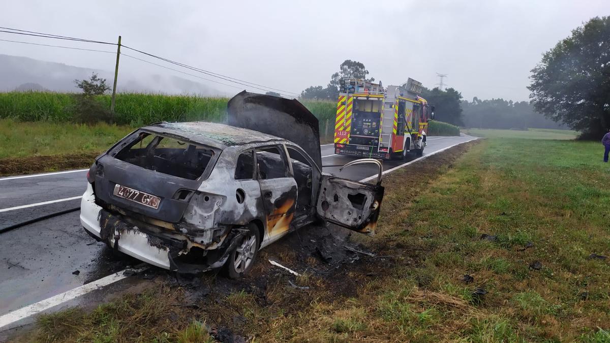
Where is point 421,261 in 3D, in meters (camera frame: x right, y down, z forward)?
(1.51, 1.17, 5.14)

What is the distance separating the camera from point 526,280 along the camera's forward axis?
457 centimetres

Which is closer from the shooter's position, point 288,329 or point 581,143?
point 288,329

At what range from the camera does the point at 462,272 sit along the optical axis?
187 inches

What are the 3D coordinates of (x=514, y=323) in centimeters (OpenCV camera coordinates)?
(188, 137, 355)

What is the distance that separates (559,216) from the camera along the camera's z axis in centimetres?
747

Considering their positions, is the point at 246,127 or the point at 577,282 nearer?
the point at 577,282

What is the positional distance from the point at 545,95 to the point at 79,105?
145 feet

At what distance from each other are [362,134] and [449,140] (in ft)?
78.7

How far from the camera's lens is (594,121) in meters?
40.5

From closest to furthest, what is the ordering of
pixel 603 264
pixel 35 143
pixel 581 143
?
pixel 603 264
pixel 35 143
pixel 581 143

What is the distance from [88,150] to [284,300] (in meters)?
9.95

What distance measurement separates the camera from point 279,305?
3.81 m

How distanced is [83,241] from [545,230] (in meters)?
6.79

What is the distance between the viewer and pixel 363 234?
19.8 ft

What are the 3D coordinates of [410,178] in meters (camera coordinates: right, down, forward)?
(3.09, 0.19, 11.59)

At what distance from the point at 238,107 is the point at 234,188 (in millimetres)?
4074

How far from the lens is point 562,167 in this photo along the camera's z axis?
1519cm

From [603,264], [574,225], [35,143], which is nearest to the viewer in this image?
[603,264]

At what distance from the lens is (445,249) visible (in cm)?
558

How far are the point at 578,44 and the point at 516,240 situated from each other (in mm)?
43625

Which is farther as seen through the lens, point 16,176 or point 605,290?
point 16,176

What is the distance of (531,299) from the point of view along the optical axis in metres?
4.00
